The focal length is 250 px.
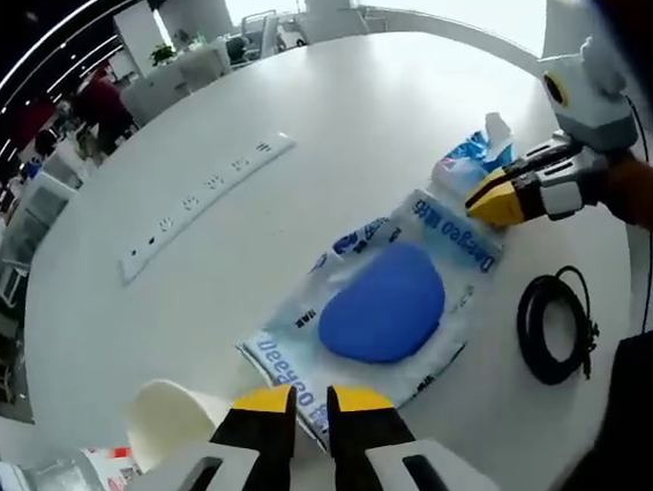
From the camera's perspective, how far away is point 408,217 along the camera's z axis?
220 millimetres

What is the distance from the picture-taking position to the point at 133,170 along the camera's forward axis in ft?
1.53

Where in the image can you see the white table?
[347, 104]

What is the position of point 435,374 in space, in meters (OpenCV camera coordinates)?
(0.087, 0.099, 0.159)

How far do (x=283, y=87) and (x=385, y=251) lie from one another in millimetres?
478

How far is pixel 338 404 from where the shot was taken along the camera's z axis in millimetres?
81

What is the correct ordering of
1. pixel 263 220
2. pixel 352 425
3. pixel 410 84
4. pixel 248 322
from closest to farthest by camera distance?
pixel 352 425 < pixel 248 322 < pixel 263 220 < pixel 410 84

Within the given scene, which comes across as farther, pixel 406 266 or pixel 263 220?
pixel 263 220

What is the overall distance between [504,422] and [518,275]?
14.3 cm

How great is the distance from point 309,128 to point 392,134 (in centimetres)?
12.7

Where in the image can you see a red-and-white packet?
(111,484)

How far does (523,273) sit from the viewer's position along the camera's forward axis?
0.622ft

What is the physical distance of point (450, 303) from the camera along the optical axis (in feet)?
0.61

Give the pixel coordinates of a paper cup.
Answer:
[172, 422]

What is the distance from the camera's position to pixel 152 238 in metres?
0.31

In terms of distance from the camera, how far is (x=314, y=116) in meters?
0.37

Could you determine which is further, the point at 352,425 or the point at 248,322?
the point at 248,322

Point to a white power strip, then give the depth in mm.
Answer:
[203,191], 329 mm

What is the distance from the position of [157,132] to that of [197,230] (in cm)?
54.5

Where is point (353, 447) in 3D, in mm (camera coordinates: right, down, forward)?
(9, 62, 57)

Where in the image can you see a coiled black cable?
(557,326)

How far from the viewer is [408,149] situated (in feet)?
0.96
